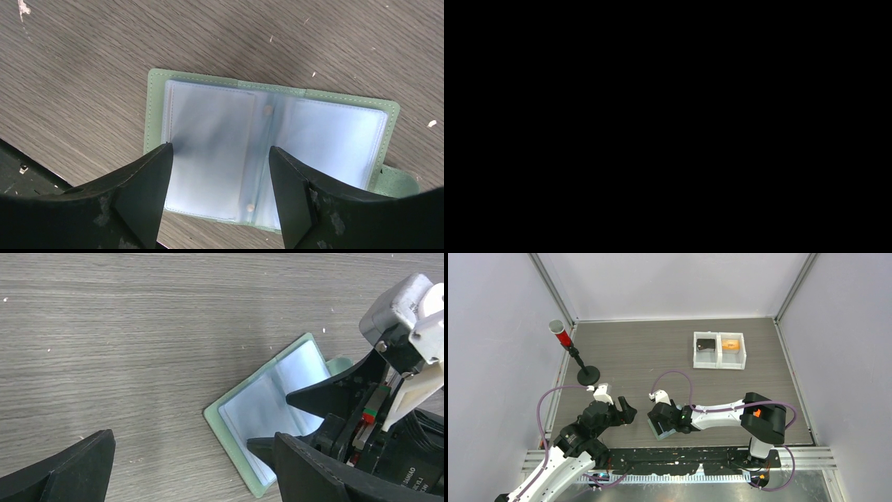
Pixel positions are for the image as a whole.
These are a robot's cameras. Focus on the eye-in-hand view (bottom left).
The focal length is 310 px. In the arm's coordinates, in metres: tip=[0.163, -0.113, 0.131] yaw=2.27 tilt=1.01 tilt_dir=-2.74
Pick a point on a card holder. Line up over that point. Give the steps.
Card holder: pixel (260, 411)
Spot straight below the gripper: (130, 432)
Offset right in the picture ≈ 0.129 m
Offset up in the picture ≈ 0.020 m
Picture right, in the arm's axes = (cos(yaw), sin(yaw)) = (cos(2.27), sin(2.27)) = (-0.644, 0.765)
Picture up, in the arm's axes = (-sin(yaw), cos(yaw)) = (-0.765, -0.644)
Move = offset right · picture right + offset up · picture up = 0.129 · (-0.644, 0.765) + 0.020 · (-0.765, -0.644) = (-0.098, 0.086) m
New position = tip + move = (0.163, -0.113) + (-0.098, 0.086) = (0.065, -0.027) m
Length of the move = √((-0.098)² + 0.086²) = 0.130 m
Already lined up (within 0.02 m)? 0.130 ≥ 0.02, so no
